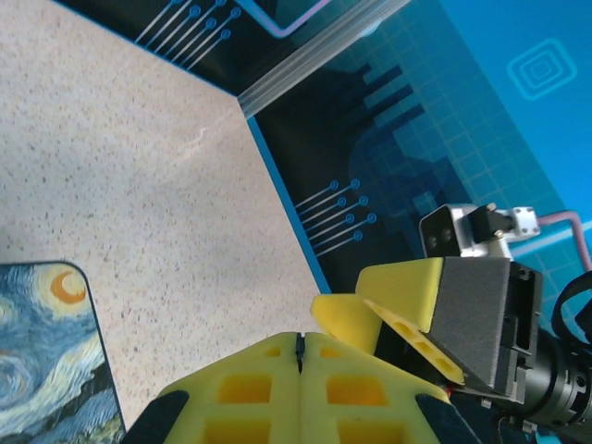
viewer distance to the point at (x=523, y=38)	570 millimetres
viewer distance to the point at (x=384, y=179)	673 millimetres
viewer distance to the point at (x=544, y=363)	202 millimetres
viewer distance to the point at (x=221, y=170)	562 millimetres
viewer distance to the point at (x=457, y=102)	615 millimetres
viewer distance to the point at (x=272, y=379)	69 millimetres
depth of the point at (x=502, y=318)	157 millimetres
